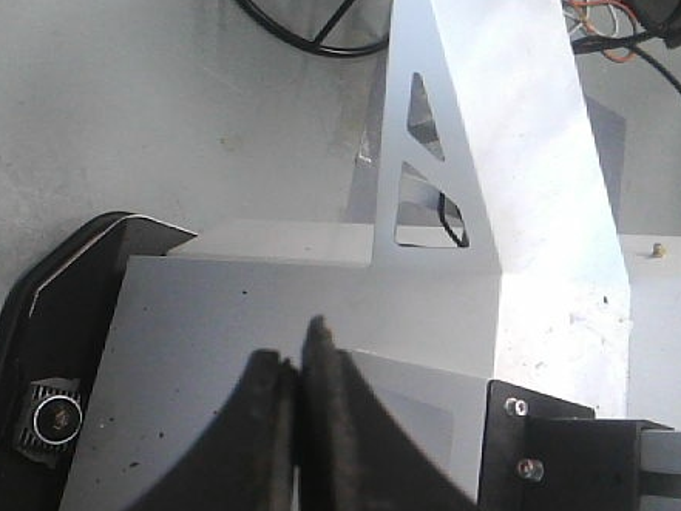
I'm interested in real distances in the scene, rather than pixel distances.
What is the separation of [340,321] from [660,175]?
1.390 metres

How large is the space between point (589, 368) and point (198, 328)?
35.1 centimetres

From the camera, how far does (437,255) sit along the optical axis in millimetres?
524

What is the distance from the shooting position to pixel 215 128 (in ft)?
3.758

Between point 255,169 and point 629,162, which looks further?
point 629,162

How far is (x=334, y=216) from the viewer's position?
1.238 m

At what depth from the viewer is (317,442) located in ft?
0.332

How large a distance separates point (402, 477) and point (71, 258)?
839 millimetres

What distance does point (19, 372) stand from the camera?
811mm

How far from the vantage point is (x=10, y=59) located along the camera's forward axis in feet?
3.236

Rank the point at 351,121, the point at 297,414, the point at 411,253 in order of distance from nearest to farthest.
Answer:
the point at 297,414 → the point at 411,253 → the point at 351,121

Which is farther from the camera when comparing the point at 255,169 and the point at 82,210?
the point at 255,169

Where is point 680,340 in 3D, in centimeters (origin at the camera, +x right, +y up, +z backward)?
(23.2, -5.8, -53.7)

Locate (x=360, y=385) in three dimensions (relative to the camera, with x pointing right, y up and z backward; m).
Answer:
(0.003, -0.019, -0.110)

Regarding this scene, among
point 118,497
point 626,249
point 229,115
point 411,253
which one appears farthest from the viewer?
point 229,115

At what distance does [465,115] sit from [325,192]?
0.810 m

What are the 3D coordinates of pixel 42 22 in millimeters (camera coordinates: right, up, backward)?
(-410, 321, -1021)

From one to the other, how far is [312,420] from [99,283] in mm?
811

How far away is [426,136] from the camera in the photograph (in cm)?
47.2

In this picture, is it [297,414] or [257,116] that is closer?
[297,414]

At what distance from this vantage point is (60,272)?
848 mm

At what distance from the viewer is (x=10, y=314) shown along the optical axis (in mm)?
865

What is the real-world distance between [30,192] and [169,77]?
278 millimetres
